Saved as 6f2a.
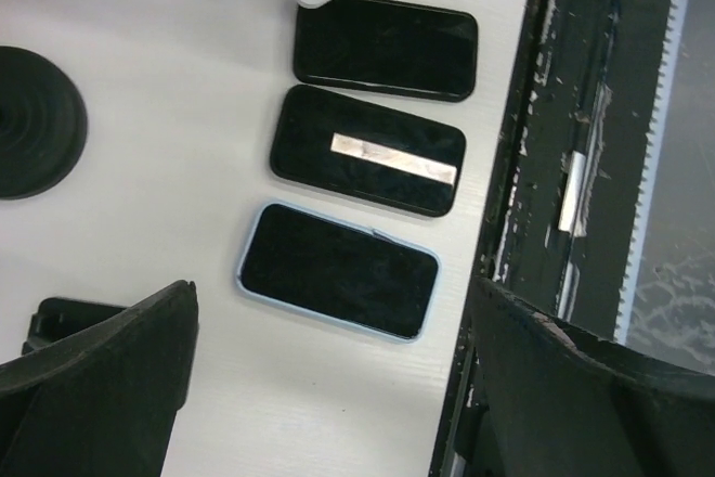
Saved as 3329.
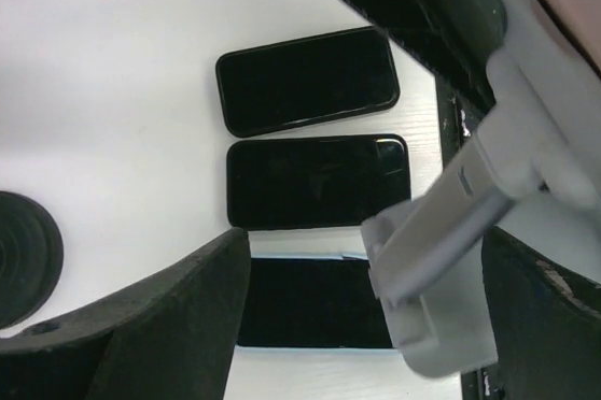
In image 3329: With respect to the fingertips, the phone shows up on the left side of the frame.
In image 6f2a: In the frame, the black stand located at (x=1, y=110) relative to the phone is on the left.
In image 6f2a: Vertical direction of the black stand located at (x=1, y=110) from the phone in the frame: up
